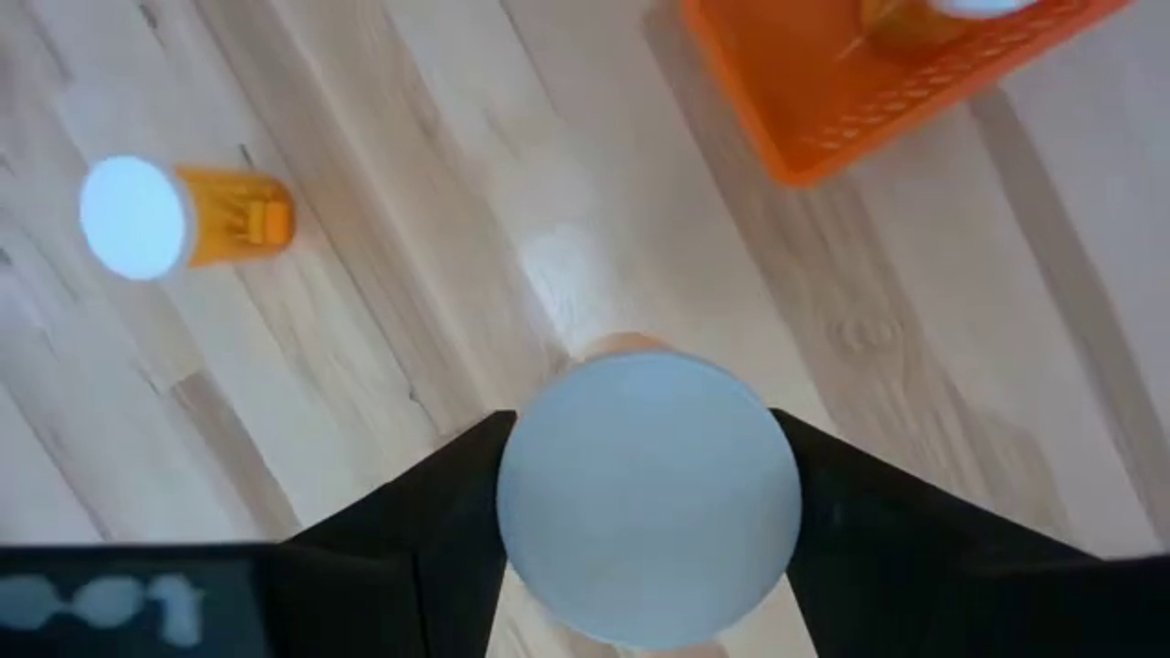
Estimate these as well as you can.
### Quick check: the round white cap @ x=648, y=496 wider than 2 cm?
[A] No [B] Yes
B

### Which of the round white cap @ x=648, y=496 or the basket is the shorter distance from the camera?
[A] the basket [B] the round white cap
B

